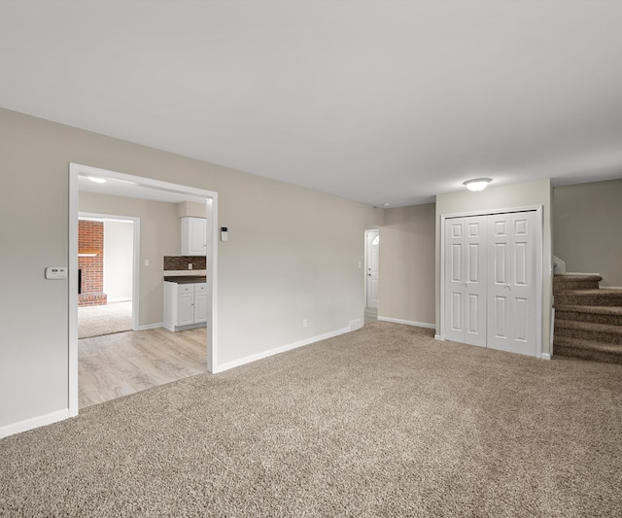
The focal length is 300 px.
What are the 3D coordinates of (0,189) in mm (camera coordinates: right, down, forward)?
(-2338, -520, 2295)

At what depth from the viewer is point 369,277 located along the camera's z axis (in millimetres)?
8508

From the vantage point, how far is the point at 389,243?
664 cm

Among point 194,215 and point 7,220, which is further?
point 194,215

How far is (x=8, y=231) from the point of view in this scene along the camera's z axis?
7.66ft

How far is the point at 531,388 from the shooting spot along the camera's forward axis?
3.22 meters

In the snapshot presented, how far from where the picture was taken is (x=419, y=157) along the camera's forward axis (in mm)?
3352

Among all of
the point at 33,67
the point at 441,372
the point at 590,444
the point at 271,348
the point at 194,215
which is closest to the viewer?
the point at 33,67

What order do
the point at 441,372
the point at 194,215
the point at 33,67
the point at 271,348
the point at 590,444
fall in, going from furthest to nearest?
the point at 194,215, the point at 271,348, the point at 441,372, the point at 590,444, the point at 33,67

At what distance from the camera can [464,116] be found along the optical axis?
2387 millimetres

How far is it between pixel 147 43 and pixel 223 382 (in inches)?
120

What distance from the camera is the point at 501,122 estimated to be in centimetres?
250

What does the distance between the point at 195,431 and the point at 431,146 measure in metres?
3.30

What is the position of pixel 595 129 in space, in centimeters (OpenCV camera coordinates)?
(242, -110, 260)

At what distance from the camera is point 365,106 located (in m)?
2.25

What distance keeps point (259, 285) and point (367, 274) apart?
4.93m

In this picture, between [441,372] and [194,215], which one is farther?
[194,215]

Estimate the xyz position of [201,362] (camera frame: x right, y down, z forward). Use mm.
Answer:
(-1433, 1363, 3996)

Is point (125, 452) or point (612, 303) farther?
point (612, 303)

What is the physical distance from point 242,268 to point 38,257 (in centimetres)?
199

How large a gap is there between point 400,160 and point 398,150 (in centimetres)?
35

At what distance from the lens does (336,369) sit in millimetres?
3758

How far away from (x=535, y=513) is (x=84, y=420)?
10.6 feet
